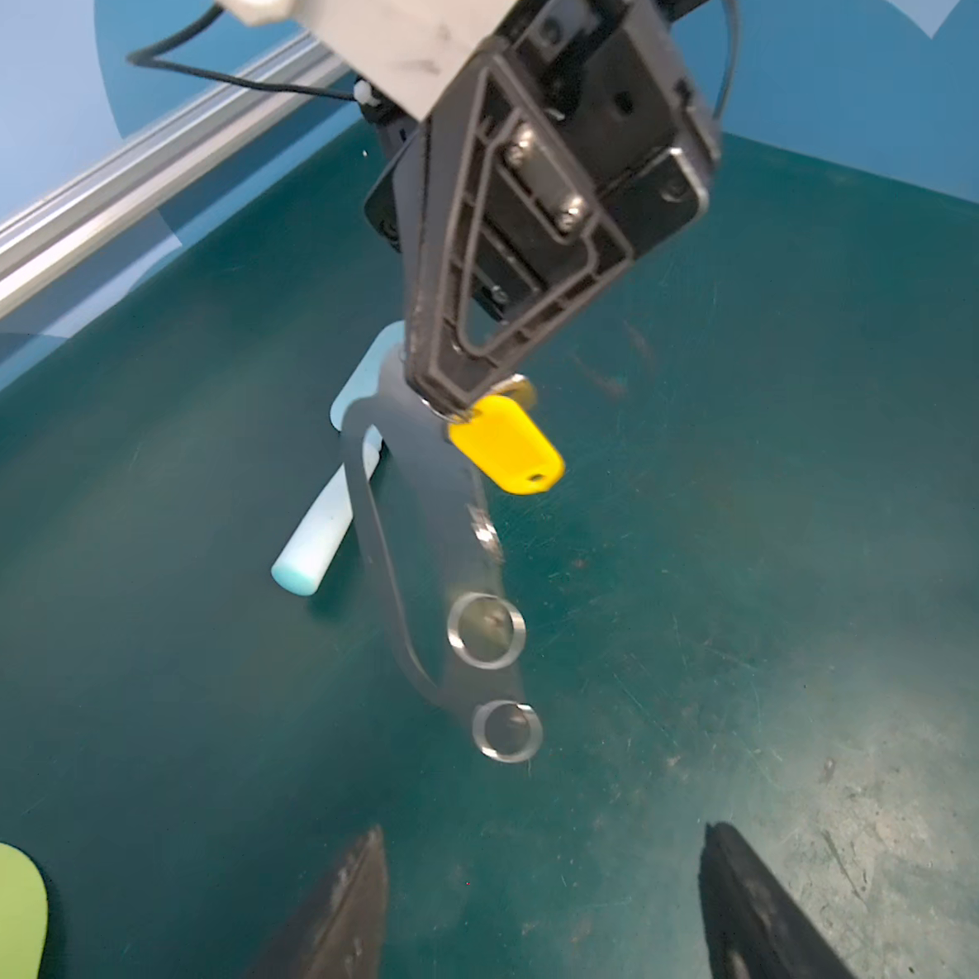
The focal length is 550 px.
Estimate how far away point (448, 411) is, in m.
0.131
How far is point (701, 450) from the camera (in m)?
0.367
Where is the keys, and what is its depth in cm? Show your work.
Position in the image: (506, 443)
Edges: (481, 399), (545, 492)
Apparent span = sqrt((545 - 481)**2 + (492 - 399)**2) = 113 px
Physical span ~ 2.7 cm
Depth = focal length * physical span / apparent span = 550 * 2.7 / 113 = 13.1 cm
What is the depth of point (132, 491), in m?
0.362
